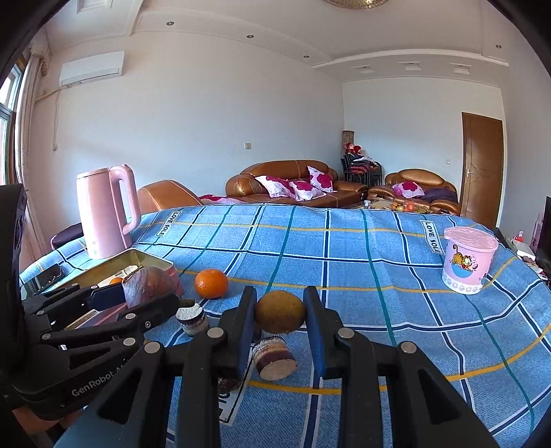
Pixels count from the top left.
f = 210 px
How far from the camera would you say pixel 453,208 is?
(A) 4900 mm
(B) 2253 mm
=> B
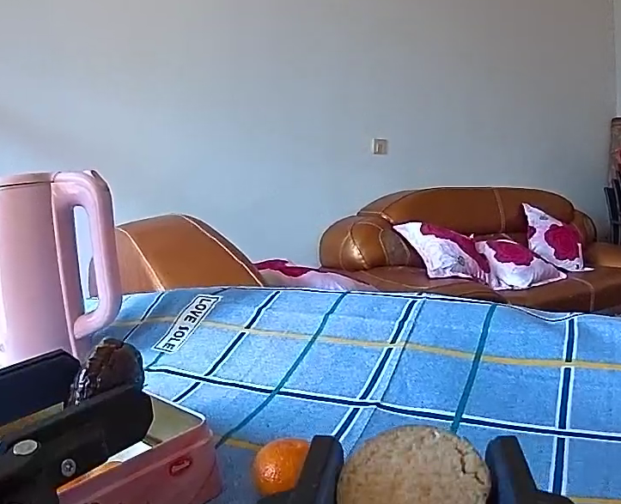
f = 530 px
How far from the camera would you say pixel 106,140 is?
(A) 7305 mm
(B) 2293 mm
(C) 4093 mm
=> B
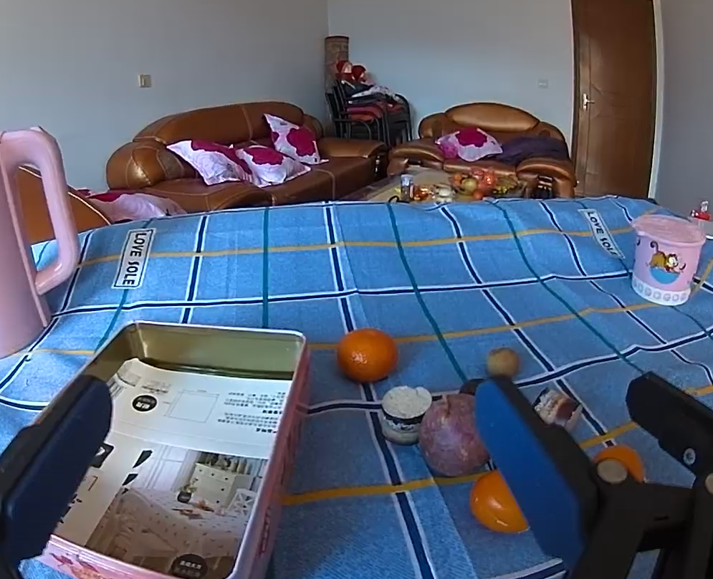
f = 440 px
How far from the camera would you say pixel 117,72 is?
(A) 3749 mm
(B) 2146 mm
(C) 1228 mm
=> B
